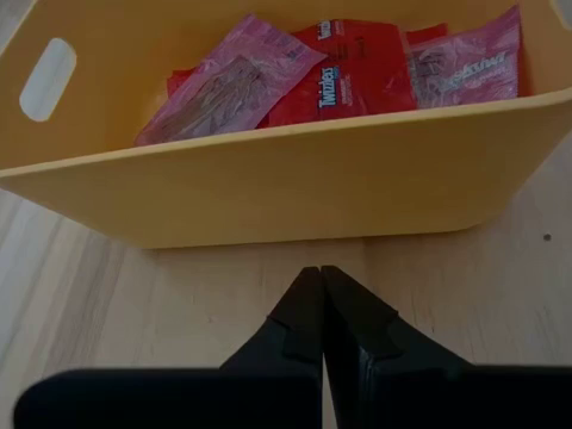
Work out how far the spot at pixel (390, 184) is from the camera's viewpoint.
Around 10.8 centimetres
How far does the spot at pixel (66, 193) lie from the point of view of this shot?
Around 12.0 centimetres
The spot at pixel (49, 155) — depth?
Around 16.2 centimetres
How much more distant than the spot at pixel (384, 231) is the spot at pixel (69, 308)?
Around 3.4 centimetres
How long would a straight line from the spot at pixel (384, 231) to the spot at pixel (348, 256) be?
Around 1.9 centimetres
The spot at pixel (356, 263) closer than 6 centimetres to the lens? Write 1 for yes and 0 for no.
0
